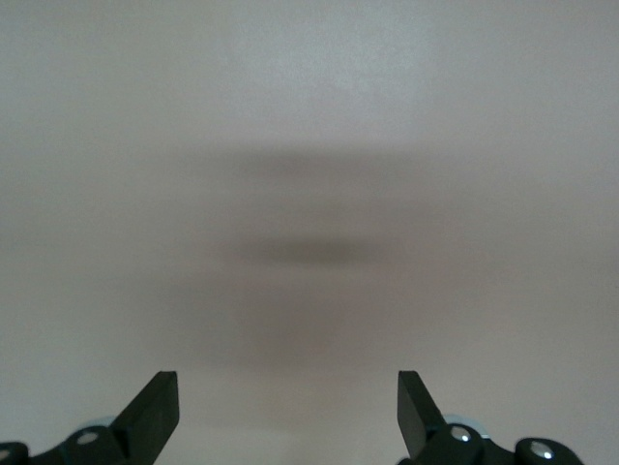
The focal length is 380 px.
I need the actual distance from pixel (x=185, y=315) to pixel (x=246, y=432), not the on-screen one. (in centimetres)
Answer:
20 cm
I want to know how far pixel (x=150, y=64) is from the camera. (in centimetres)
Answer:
38 cm
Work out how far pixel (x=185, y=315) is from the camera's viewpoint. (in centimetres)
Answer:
49 cm
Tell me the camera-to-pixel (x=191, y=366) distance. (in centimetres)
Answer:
51 cm
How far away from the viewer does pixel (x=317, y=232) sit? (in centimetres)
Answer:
45 cm
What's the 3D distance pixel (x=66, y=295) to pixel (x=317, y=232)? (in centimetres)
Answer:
34 cm
